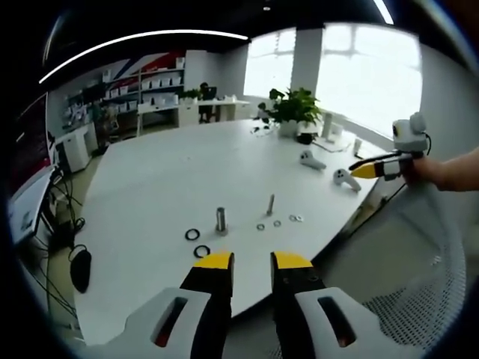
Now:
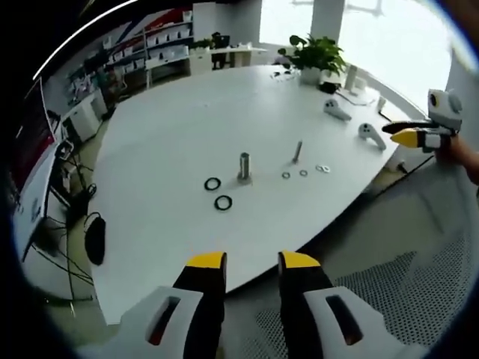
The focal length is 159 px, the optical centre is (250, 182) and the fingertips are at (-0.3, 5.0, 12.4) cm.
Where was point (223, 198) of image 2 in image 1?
[202, 247]
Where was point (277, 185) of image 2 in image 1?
[252, 236]
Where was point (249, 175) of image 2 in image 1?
[226, 227]
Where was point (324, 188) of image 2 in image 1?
[297, 236]
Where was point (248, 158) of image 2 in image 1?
[223, 212]
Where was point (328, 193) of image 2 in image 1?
[301, 239]
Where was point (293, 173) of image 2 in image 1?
[267, 225]
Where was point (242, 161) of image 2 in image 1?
[219, 214]
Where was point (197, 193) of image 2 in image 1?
[178, 242]
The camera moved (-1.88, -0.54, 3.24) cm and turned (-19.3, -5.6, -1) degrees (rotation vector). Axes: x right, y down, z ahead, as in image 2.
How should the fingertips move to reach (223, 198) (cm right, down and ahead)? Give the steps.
Same point in image 1: (202, 247)
Lens distortion: small
Without the rotation = (202, 247) rotated by (19.3, 5.6, 1) degrees = (221, 189)
Disparity in y = 189 - 198 = -9 px, too small to triangulate
Depth ≈ 30.9 cm
Right of the camera = (x - centre x) · depth / focal length = (223 - 250) · 30.9 / 159 = -5.2 cm
Down from the camera = (y - centre y) · depth / focal length = (198 - 182) · 30.9 / 159 = 3.1 cm
Offset = (right, down, depth) - fingertips = (-5.2, 3.1, 30.9) - (-0.3, 5.0, 12.4) = (-4.9, -1.9, 18.5) cm
Between the fingers? no
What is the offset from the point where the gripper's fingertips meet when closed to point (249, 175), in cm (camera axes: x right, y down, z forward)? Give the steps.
Same point in image 1: (226, 227)
Lens distortion: small
Without the rotation = (226, 227) rotated by (19.3, 5.6, 1) degrees = (242, 172)
Disparity in x = 242 - 249 = -7 px, too small to triangulate
Depth ≈ 34.2 cm
Right of the camera = (x - centre x) · depth / focal length = (249 - 250) · 34.2 / 159 = -0.2 cm
Down from the camera = (y - centre y) · depth / focal length = (175 - 182) · 34.2 / 159 = -1.5 cm
Offset = (right, down, depth) - fingertips = (-0.2, -1.5, 34.2) - (-0.3, 5.0, 12.4) = (0.1, -6.5, 21.8) cm
Between the fingers? no
